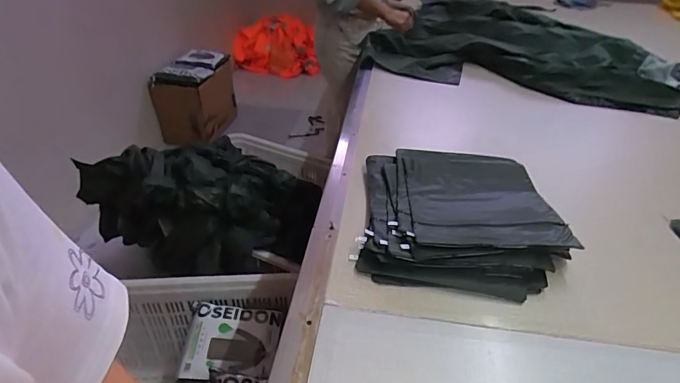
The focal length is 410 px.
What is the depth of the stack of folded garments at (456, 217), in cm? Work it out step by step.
Edge pixels: (367, 220), (583, 246)
Real size ≈ 41.2 cm
Apparent size = sqrt((583 - 367)^2 + (246 - 220)^2) = 218 px
Distance = focal length * real size / apparent size = 410 * 41.2 / 218 = 77.5 cm
